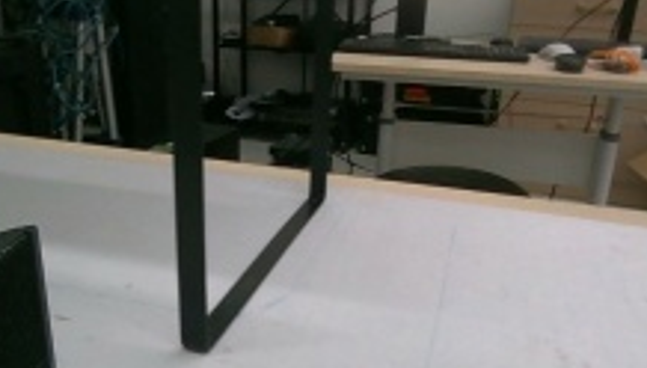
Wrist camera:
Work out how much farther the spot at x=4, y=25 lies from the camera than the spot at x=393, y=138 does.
about 2.2 feet
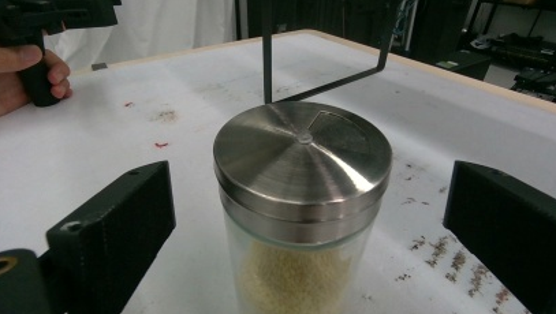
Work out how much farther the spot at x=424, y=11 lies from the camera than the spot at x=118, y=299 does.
about 6.5 feet
